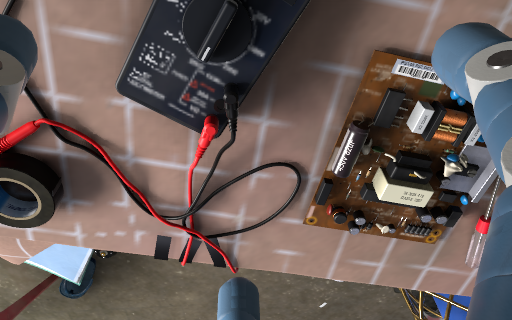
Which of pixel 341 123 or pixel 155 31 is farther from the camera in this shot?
pixel 341 123

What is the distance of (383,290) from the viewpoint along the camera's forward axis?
62.35 inches

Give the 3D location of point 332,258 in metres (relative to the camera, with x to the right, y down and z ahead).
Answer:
(0.069, 0.089, 0.360)

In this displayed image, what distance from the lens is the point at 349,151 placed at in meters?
0.271

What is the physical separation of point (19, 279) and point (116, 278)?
0.356 meters

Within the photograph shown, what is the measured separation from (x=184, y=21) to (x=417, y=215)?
9.34 inches

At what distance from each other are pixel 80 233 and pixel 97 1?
0.193 metres

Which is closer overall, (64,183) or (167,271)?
(64,183)

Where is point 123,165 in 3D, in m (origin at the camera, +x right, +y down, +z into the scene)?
(-0.098, 0.004, 0.294)

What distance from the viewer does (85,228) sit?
1.082 feet

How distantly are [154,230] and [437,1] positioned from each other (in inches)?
10.38

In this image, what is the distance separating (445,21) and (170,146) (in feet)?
0.642

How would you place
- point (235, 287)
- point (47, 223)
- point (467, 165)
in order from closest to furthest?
point (235, 287) → point (467, 165) → point (47, 223)

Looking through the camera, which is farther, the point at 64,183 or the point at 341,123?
the point at 64,183

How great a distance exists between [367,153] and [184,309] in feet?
4.977

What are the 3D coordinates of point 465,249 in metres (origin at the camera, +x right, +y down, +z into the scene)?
(0.188, 0.080, 0.358)

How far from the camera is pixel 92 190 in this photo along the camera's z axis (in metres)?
0.307

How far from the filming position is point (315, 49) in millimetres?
247

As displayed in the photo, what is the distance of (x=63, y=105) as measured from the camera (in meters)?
0.265

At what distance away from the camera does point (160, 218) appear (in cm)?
31.4

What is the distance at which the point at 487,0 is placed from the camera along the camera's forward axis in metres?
0.234

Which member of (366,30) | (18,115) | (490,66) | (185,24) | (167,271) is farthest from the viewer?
(167,271)

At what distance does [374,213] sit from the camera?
1.060 feet
